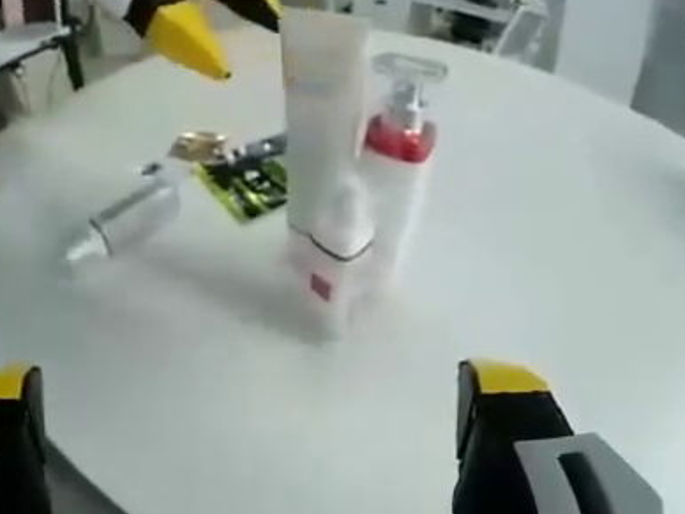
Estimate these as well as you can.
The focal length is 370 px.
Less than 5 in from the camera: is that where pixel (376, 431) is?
No
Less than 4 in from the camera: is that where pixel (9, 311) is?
No
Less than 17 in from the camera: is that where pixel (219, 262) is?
Yes
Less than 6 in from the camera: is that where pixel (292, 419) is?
No
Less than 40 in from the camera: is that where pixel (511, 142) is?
Yes
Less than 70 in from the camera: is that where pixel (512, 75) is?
Yes
